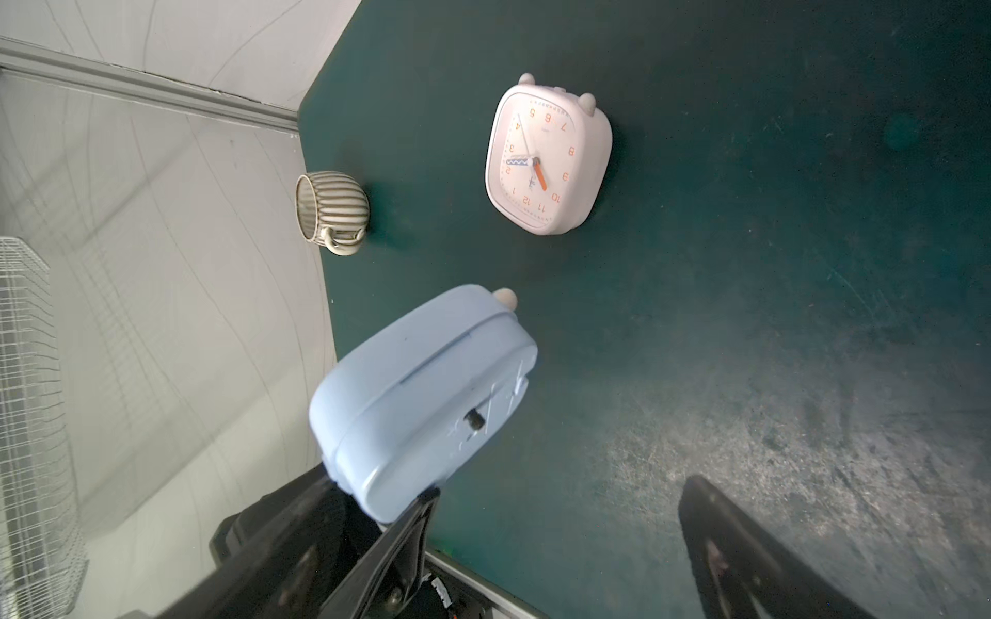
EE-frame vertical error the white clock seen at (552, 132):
Up: 7.9 centimetres
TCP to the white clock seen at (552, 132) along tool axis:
20.7 centimetres
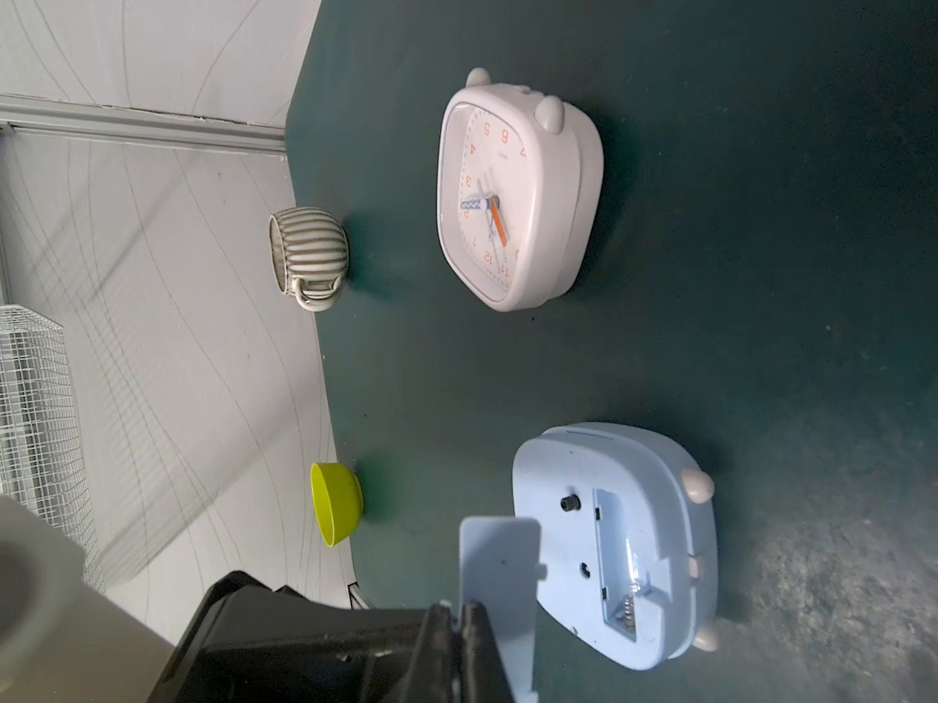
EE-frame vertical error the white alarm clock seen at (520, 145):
Up: 8.9 centimetres
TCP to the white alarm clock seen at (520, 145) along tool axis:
14.6 centimetres
